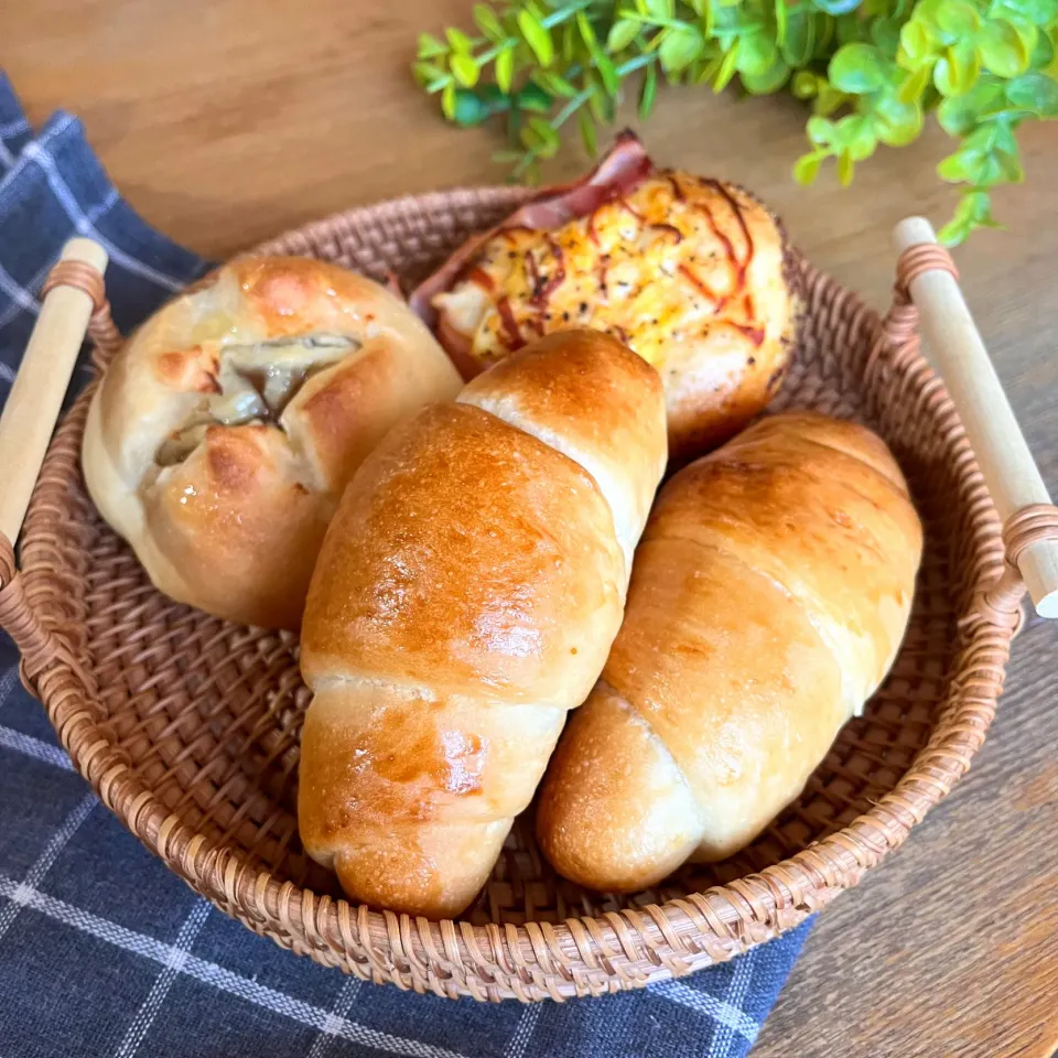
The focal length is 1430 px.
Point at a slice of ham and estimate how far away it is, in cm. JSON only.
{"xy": [542, 219], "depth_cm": 38.2}
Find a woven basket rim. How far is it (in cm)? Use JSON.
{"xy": [532, 940], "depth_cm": 27.4}
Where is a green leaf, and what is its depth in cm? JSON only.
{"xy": [969, 108], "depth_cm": 36.8}
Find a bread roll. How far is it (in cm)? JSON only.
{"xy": [470, 614], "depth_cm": 28.5}
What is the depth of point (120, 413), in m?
0.328
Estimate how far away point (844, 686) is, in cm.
30.8
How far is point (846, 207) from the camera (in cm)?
43.1
